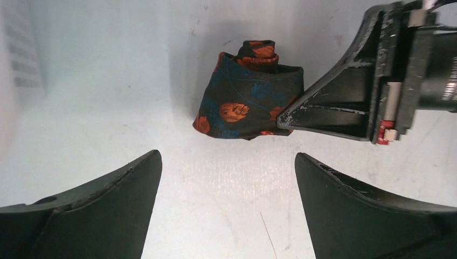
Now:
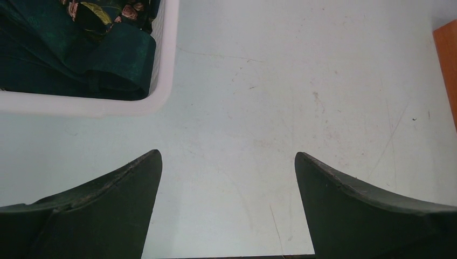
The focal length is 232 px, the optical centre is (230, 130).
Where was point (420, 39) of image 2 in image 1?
out of view
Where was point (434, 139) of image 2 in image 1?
out of view
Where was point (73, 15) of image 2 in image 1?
out of view
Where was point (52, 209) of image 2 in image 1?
on the gripper
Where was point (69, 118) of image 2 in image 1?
out of view
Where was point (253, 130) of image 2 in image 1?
hidden
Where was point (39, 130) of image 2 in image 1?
out of view
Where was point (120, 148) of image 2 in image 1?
[33, 169]
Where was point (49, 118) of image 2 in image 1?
out of view
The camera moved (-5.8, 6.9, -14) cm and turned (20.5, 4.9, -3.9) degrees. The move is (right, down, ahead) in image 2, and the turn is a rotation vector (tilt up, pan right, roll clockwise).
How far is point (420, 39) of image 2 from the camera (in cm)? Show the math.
Match in image 1: out of view, so can't triangulate
Depth ≈ 53.0 cm
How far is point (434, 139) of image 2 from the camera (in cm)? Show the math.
Match in image 1: out of view, so can't triangulate
Depth ≈ 48.3 cm
